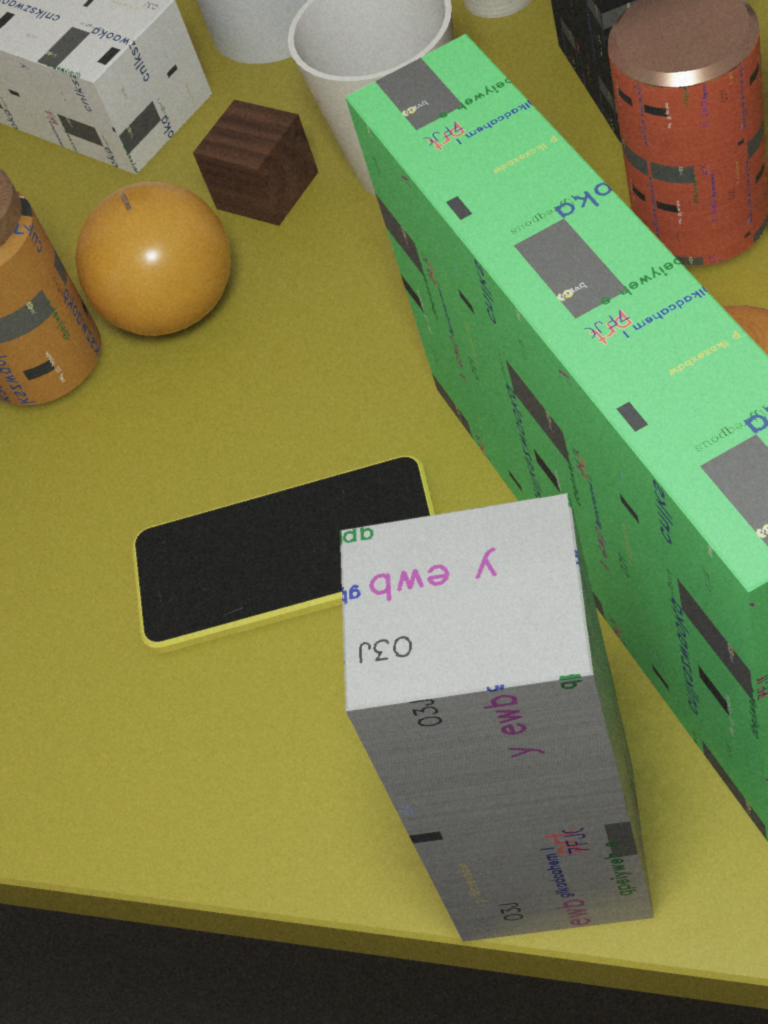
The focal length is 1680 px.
The distance between the lens and the point at (426, 452) is 31.1 inches.
The can at (693, 124) is farther from the camera than the box at (495, 715) by 9.3 inches.
Measured from the camera, the phone at (264, 553) is 30.2 inches away.
The distance between the lens and the point at (338, 768) is 27.7 inches.
The cube at (256, 162) lies at roughly 34.2 inches from the camera.
The straight-line distance between the phone at (264, 553) and the cube at (256, 162) is 8.9 inches.
In this photo, of the point at (652, 659) and the point at (297, 215), the one closer to the camera is the point at (652, 659).
